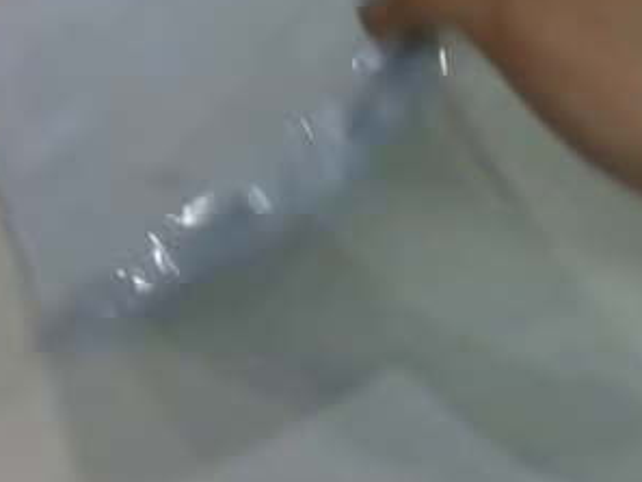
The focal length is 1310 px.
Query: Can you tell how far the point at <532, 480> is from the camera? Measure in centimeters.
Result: Its depth is about 51.0 centimeters.
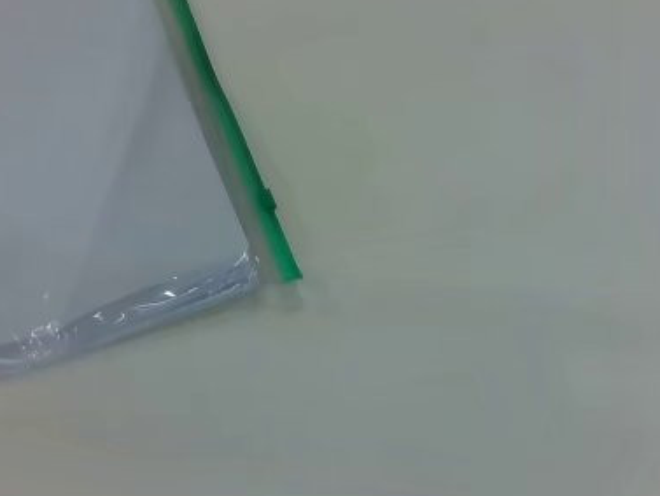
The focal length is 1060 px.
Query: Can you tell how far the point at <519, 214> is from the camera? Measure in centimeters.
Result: Its depth is about 57.4 centimeters.
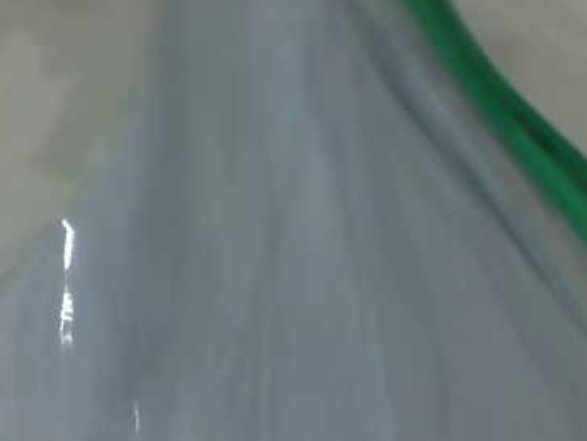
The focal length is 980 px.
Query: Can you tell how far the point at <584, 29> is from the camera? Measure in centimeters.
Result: Its depth is about 36.3 centimeters.
